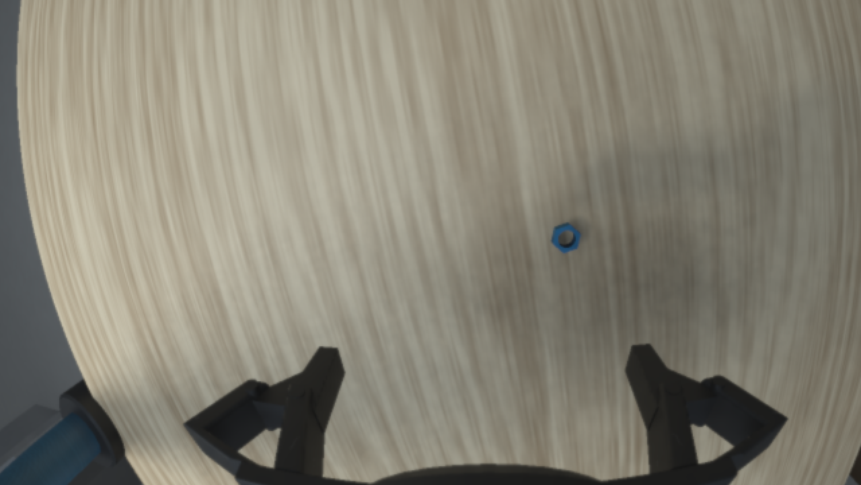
**Question:** I need to know which of pixel (217, 278) and the nut is closer to the gripper fingertips.
**Answer:** The nut

**Question:** fingertips—pixel (667, 89) distance?
**Answer:** Approx. 16.2 centimetres

